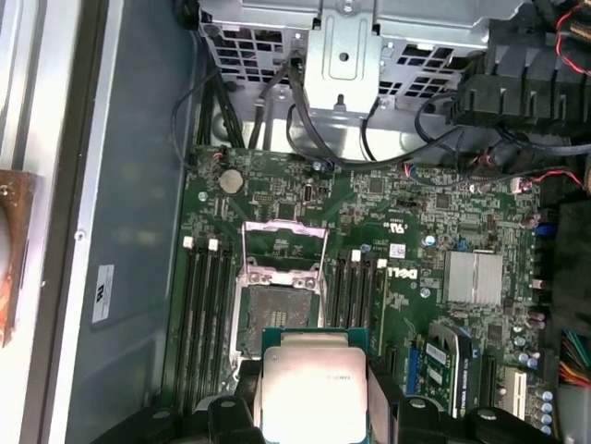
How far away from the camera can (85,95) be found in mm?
164

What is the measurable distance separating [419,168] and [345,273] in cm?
11.0

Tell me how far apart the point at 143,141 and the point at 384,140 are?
20.5 cm

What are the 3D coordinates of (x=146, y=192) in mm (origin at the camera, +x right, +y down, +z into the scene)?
(-97, -22, 242)

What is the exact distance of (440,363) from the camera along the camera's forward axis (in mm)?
249

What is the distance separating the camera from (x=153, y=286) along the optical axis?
0.887 ft

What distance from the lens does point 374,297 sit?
0.303 m

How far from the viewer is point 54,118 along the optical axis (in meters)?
0.339

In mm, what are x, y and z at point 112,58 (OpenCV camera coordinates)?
(-83, -76, 166)

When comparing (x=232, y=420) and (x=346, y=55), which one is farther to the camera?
(x=346, y=55)

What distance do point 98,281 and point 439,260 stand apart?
0.834ft

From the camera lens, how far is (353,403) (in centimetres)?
14.7

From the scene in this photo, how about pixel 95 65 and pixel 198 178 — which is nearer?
pixel 95 65

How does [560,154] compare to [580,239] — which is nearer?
[560,154]

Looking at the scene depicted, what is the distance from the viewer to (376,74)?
23.6 centimetres

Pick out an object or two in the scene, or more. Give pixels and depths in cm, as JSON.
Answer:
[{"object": "cpu cover", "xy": [283, 228], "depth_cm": 31.3}, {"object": "white sticker", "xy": [102, 294], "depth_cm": 19.8}]

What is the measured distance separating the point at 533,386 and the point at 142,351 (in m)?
0.311

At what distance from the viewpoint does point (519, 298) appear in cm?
30.6
